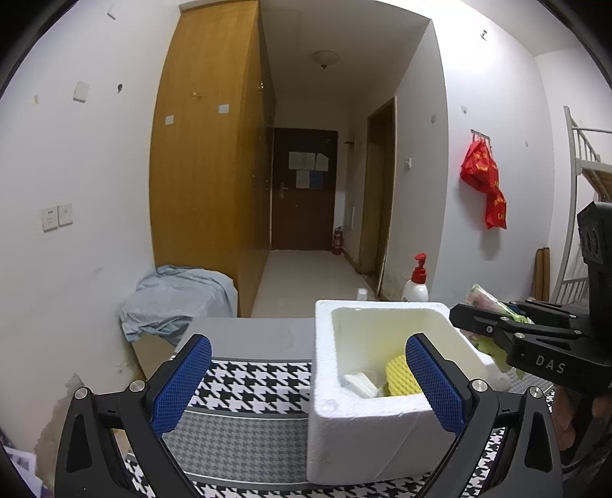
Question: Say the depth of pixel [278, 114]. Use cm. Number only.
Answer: 322.5

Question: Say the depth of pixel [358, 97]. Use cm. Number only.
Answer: 270.9

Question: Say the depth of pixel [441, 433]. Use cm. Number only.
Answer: 14.0

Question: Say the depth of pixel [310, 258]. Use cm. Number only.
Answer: 358.4

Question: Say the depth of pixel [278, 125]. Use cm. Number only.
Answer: 328.4

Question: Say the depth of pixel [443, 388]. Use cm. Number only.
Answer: 7.1

